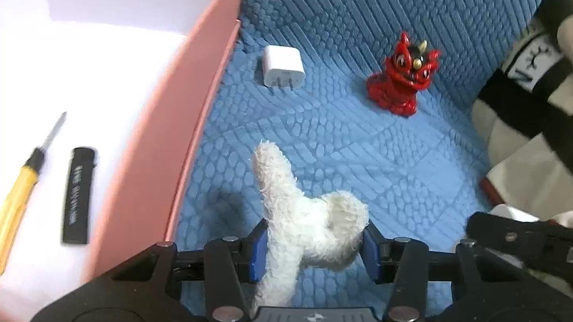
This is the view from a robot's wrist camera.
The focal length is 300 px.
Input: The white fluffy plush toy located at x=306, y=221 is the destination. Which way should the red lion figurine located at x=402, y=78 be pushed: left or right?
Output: left
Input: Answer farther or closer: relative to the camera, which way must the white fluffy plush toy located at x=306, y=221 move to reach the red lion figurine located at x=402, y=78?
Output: farther
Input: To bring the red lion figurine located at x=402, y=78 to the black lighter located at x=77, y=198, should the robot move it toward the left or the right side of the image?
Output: left
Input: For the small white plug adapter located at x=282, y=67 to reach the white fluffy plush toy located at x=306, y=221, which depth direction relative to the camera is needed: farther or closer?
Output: closer
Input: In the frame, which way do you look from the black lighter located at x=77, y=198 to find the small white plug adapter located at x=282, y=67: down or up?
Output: up
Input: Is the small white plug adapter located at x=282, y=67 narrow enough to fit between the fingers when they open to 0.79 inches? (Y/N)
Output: N.
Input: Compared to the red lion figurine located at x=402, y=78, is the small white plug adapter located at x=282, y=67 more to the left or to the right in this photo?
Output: left
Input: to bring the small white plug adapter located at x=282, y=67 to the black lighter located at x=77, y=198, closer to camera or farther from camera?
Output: closer
